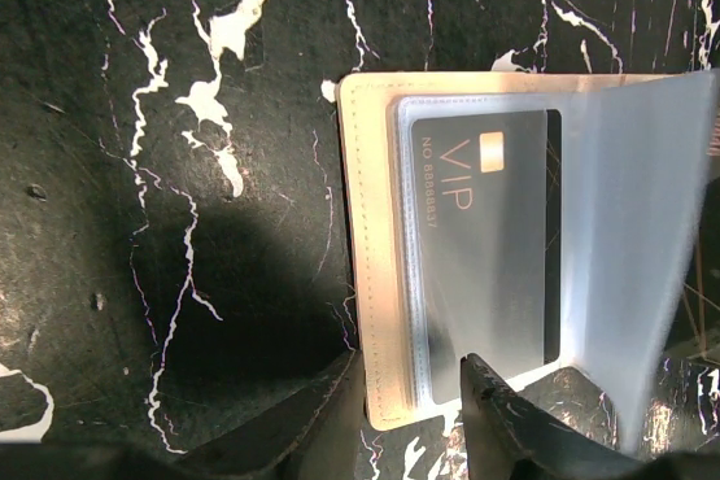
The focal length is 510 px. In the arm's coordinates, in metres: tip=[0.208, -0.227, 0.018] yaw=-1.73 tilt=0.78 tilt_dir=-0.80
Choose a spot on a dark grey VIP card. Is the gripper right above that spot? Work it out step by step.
Dark grey VIP card: at (487, 170)
Going straight down, the gripper lands at: (396, 356)
Error right in the picture ≈ 0.027 m
Error up in the picture ≈ 0.055 m
Picture right, in the arm's axes = (cos(yaw), sin(yaw)) = (cos(-1.73), sin(-1.73)) = (-0.159, -0.987)
Picture up, in the arm's axes = (-sin(yaw), cos(yaw)) = (0.987, -0.159)
Move = error right × picture right + error up × picture up = 0.027 × (-0.159, -0.987) + 0.055 × (0.987, -0.159) = (0.050, -0.035) m
New position = tip + move = (0.208, -0.227) + (0.050, -0.035) = (0.258, -0.262) m
Length of the move = √(0.050² + (-0.035)²) = 0.061 m
Lined up (within 0.02 m)? 0.061 ≥ 0.02, so no
